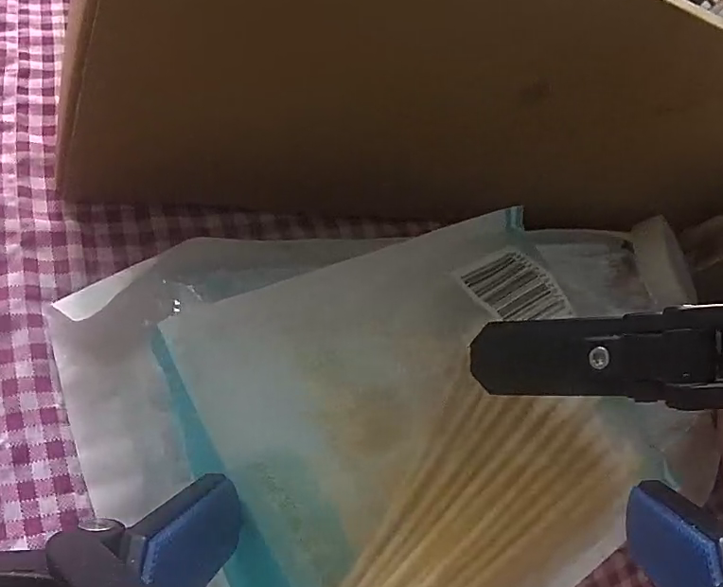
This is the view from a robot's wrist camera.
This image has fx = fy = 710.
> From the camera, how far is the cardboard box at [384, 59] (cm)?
About 17.2 centimetres from the camera.
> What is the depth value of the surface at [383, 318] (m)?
About 0.167 metres.
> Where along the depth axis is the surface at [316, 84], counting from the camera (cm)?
Approximately 17.4 centimetres.
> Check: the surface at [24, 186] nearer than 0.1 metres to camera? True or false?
false
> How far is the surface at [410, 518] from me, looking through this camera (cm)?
I'd estimate 14.8 centimetres.
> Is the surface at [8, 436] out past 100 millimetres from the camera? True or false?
true
